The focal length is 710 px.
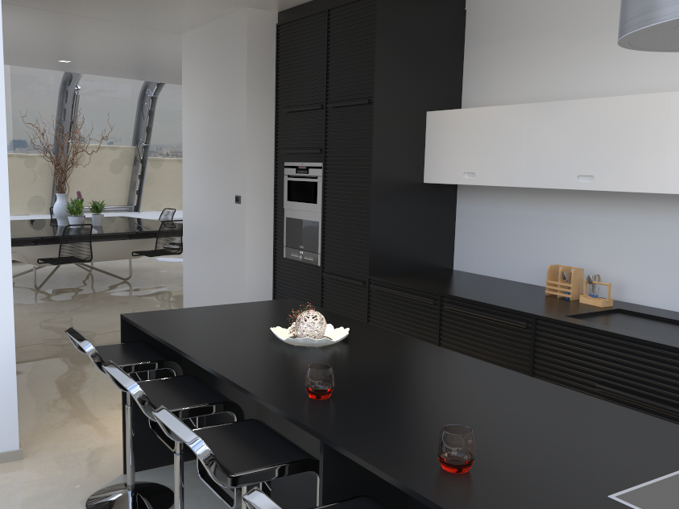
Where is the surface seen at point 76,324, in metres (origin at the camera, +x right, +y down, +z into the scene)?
(-2.65, 0.70, 7.10)

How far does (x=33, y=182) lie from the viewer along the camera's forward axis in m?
11.7

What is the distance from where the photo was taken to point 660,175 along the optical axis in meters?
3.77

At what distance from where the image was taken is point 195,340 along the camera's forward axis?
3.09 meters

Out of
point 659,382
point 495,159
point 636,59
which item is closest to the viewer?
point 659,382

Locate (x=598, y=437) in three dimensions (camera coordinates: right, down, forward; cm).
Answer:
(75, 53, 209)

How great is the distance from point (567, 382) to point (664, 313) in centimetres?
75

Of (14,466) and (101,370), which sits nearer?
(101,370)

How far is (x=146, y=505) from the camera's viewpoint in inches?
129

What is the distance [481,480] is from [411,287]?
9.79ft

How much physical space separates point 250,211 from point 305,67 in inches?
50.7

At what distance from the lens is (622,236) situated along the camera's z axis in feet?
14.3

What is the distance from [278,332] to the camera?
3194 mm

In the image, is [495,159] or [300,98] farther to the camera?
[300,98]

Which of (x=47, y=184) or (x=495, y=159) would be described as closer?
(x=495, y=159)

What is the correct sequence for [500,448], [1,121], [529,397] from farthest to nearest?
[1,121] > [529,397] > [500,448]

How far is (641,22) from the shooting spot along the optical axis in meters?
1.65

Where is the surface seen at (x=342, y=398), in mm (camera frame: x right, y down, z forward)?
(10, 479, 2368)

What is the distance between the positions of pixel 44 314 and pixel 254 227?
2.90 metres

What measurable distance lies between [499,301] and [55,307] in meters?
5.53

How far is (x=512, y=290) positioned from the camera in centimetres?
465

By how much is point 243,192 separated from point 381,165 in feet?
4.99

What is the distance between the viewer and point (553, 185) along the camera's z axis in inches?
171
